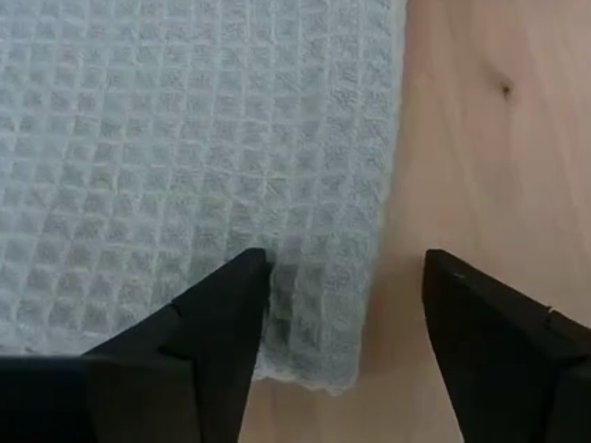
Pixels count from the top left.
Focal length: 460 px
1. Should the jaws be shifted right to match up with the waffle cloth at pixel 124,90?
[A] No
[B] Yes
A
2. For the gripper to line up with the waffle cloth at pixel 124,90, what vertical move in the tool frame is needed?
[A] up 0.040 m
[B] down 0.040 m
A
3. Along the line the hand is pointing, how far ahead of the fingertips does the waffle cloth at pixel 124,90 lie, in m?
0.028 m.
